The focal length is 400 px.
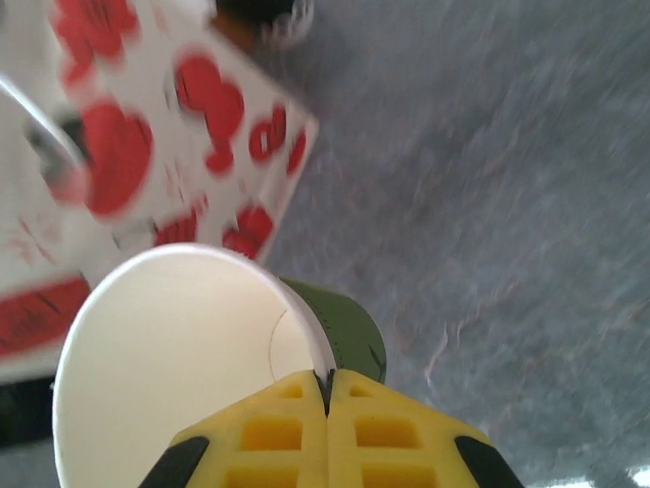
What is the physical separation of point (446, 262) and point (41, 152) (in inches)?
9.74

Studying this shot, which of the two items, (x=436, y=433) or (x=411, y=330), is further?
(x=411, y=330)

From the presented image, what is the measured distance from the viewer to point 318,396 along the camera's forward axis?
0.077 m

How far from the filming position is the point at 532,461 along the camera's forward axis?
0.251 meters

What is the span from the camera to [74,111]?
0.175 meters

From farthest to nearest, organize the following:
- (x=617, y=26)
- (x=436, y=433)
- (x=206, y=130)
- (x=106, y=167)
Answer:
(x=617, y=26)
(x=206, y=130)
(x=106, y=167)
(x=436, y=433)

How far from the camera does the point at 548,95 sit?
0.906 feet

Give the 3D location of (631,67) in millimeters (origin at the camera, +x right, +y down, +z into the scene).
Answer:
(201, -116, 257)

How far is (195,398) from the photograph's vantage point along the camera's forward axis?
0.148 m

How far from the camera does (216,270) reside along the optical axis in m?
0.132

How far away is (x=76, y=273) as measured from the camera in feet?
0.645

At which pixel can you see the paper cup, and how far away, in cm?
(172, 355), 14.2 cm

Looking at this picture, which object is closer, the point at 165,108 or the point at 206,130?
the point at 165,108

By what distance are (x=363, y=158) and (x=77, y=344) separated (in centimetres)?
25.8

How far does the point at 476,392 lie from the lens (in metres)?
0.270

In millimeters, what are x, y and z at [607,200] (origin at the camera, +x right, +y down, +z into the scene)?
(182, -28, 253)

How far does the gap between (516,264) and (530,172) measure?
2.56 inches

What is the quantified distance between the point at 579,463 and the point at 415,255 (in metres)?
0.164
